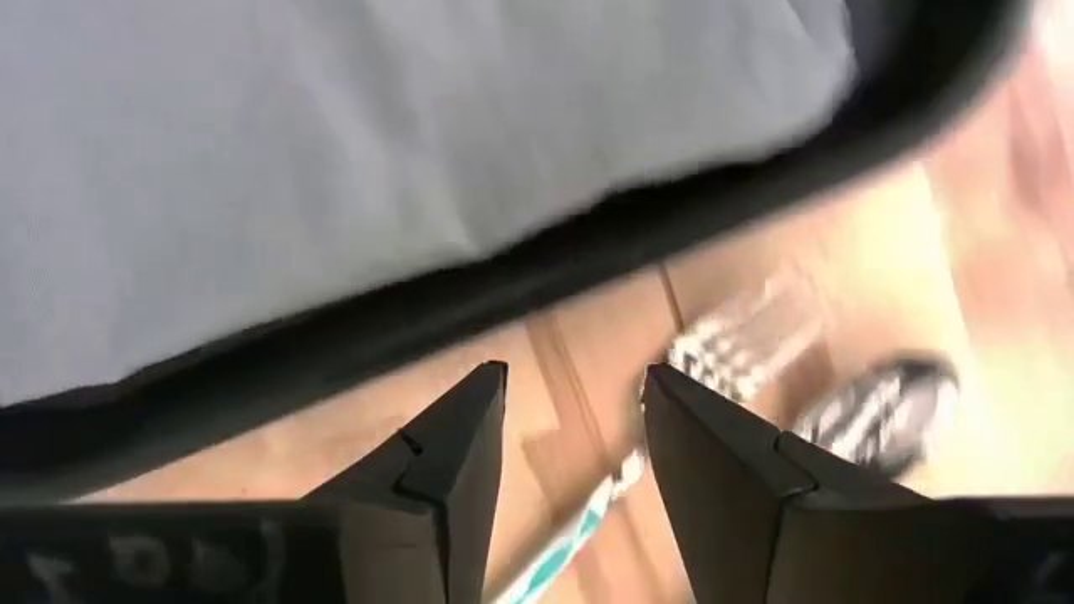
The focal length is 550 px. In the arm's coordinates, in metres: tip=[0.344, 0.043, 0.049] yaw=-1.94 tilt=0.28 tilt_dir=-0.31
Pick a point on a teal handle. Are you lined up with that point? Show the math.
Teal handle: pixel (563, 546)
Where the gripper would land: (573, 346)
Gap right in the picture ≈ -0.002 m
Gap up in the picture ≈ -0.073 m
Picture right, in the arm's axes = (cos(yaw), sin(yaw)) = (cos(-1.94), sin(-1.94)) = (-0.361, -0.933)
Picture up, in the arm's axes = (-sin(yaw), cos(yaw)) = (0.933, -0.361)
Move = gap right × picture right + gap up × picture up = -0.002 × (-0.361, -0.933) + (-0.073) × (0.933, -0.361) = (-0.067, 0.028) m
Target = tip + move = (0.344, 0.043) + (-0.067, 0.028) = (0.277, 0.071) m
Distance to move = √((-0.067)² + 0.028²) = 0.073 m
Lined up (within 0.02 m)? 0.073 ≥ 0.02, so no
